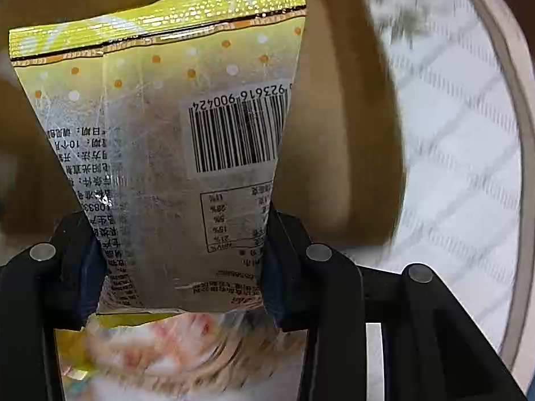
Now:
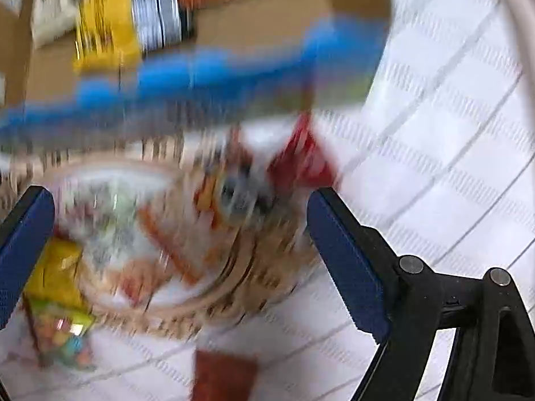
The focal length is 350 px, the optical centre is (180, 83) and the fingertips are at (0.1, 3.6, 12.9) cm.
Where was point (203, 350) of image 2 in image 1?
out of view
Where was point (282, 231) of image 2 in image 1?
[265, 335]
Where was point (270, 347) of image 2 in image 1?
out of view
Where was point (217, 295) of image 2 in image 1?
[205, 371]
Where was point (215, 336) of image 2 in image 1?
[199, 399]
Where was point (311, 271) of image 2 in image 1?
[287, 363]
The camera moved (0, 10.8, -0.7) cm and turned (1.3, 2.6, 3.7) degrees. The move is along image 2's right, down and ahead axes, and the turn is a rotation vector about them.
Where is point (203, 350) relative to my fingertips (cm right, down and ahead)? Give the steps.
Same point in image 1: out of view, so can't triangulate
Depth ≈ 24.9 cm
Right of the camera ≈ 2.1 cm
Down from the camera ≈ 24.4 cm
Offset = (right, down, depth) − fingertips = (2.1, 24.4, 24.9) − (0.1, 3.6, 12.9) = (2.0, 20.8, 12.0) cm
Between the fingers? no
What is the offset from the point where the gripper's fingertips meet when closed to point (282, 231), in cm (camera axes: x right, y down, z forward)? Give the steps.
Same point in image 1: (265, 335)
Lens distortion: too large to triangulate
Depth ≈ 25.4 cm
Right of the camera ≈ 8.2 cm
Down from the camera ≈ 11.9 cm
Offset = (right, down, depth) − fingertips = (8.2, 11.9, 25.4) − (0.1, 3.6, 12.9) = (8.1, 8.3, 12.5) cm
Between the fingers? no
